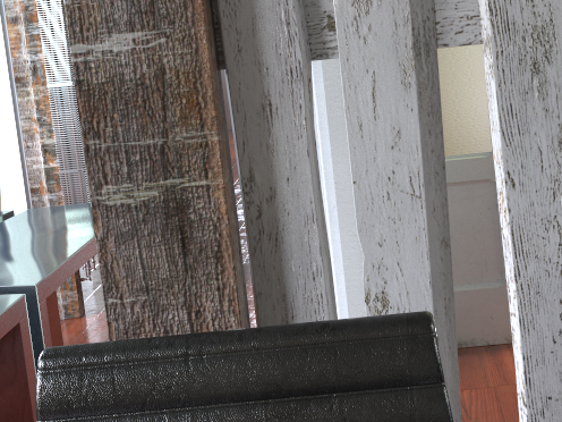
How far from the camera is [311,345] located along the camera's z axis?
41.7 inches

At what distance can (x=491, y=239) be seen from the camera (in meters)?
3.73

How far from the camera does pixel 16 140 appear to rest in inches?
185

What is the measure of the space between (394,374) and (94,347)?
31 centimetres

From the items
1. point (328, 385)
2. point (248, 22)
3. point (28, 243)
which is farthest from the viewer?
point (28, 243)

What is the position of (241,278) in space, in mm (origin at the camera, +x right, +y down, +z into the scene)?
(-52, 90, 1398)

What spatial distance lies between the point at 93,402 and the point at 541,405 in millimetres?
634

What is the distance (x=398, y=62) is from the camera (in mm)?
1313

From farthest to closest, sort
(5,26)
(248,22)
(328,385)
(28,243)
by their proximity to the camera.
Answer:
(5,26)
(28,243)
(248,22)
(328,385)

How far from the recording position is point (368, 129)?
1337 millimetres

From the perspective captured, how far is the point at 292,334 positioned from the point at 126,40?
470mm

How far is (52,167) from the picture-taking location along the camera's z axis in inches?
186

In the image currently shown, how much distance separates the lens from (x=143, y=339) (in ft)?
3.59

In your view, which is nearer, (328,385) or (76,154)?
(328,385)

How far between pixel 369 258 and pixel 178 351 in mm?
381

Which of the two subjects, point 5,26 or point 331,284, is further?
point 5,26

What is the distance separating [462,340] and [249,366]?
285cm

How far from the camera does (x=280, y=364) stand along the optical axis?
1.06m

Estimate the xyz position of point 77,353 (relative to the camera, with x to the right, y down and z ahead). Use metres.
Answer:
(-0.21, 0.15, 1.09)

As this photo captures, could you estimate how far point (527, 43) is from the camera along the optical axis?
1289mm

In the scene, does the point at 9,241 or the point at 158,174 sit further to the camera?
the point at 9,241

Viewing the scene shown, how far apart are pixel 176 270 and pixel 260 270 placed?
113 millimetres

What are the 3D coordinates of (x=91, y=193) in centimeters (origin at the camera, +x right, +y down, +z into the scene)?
(-25, -2, 135)
